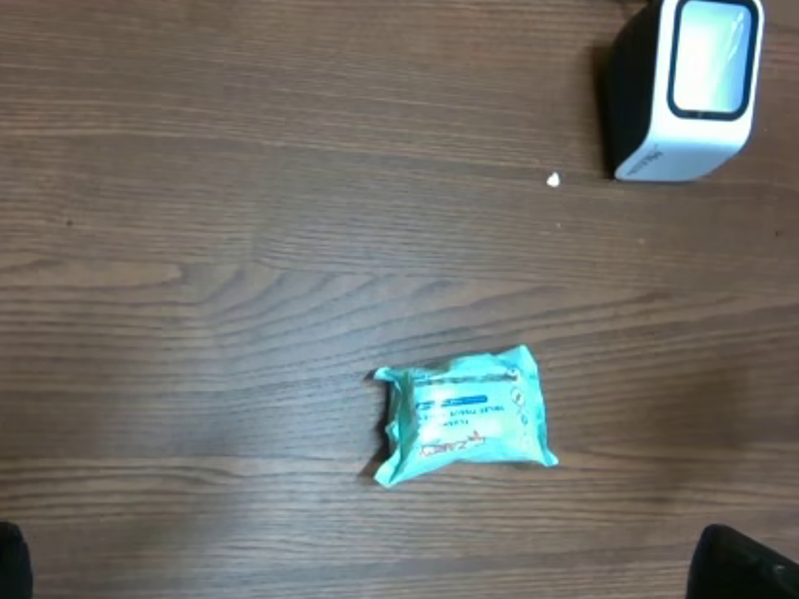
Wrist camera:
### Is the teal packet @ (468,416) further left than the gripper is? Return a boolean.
false

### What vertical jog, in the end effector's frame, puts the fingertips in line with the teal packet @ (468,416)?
5.7 inches down

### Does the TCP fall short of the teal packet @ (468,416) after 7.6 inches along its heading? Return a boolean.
true

